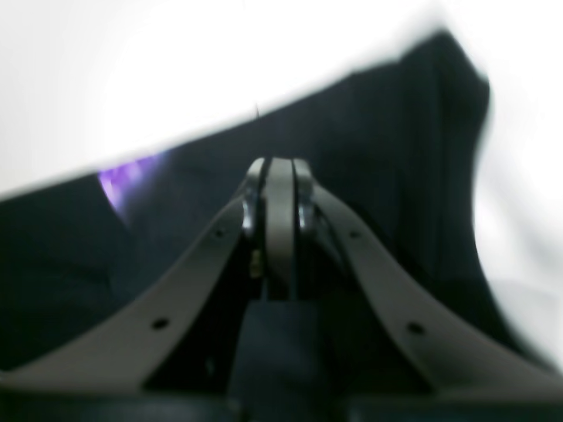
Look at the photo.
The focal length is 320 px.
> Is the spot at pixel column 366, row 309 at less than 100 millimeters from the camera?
yep
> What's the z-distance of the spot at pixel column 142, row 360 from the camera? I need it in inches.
approx. 2.0 inches
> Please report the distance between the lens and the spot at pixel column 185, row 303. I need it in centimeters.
approx. 6.3 centimeters
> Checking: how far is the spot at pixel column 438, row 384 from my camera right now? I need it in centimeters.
approx. 4.6 centimeters
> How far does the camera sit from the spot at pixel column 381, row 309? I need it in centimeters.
approx. 6.1 centimeters
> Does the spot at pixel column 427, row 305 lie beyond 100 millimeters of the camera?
nope
